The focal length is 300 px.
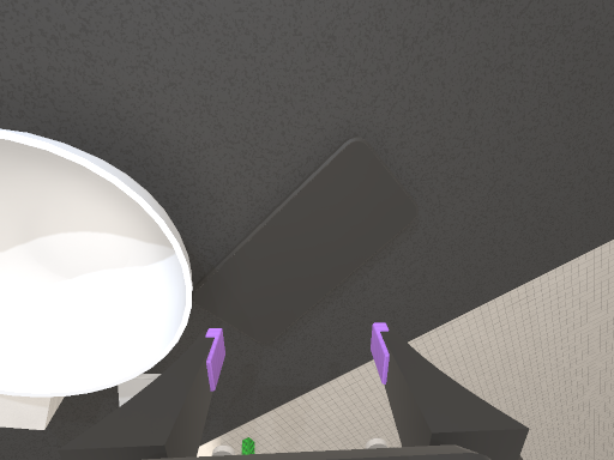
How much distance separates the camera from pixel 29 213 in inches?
6.59

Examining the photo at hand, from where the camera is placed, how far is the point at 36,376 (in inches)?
6.63

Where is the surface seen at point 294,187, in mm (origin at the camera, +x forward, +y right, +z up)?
(192, -8, 27)

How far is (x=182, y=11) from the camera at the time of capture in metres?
0.144

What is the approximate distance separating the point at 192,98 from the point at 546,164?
0.803 feet

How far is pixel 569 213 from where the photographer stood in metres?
0.242

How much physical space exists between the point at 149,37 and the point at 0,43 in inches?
2.57

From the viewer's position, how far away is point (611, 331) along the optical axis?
5.897 ft

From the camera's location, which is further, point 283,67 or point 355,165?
point 355,165

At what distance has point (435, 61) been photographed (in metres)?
0.174

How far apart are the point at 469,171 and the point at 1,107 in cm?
27.4

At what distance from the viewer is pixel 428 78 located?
17.7 cm

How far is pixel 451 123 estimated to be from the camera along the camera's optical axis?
0.629ft

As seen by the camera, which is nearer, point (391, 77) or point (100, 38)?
point (100, 38)

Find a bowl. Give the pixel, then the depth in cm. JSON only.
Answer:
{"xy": [83, 272], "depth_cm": 18.8}

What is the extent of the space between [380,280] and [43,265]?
227mm

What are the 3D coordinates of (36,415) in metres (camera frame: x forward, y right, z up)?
(0.185, -0.168, -0.115)

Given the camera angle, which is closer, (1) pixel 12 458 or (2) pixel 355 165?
(2) pixel 355 165
